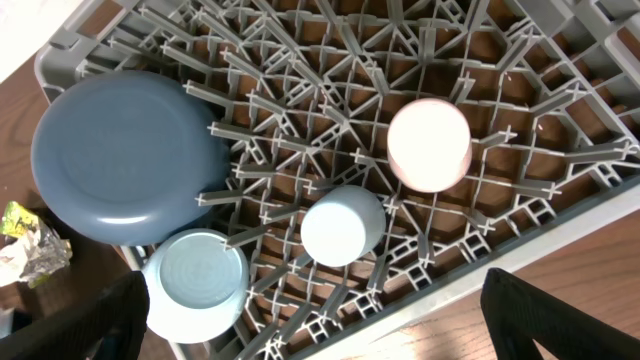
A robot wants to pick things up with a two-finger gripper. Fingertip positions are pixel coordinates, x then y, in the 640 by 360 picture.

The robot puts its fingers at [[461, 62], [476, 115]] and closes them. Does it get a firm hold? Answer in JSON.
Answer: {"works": false, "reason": "misses"}

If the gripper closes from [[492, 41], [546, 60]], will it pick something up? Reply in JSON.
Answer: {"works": true}

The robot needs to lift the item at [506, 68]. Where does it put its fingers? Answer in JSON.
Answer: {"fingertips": [[453, 86], [471, 40]]}

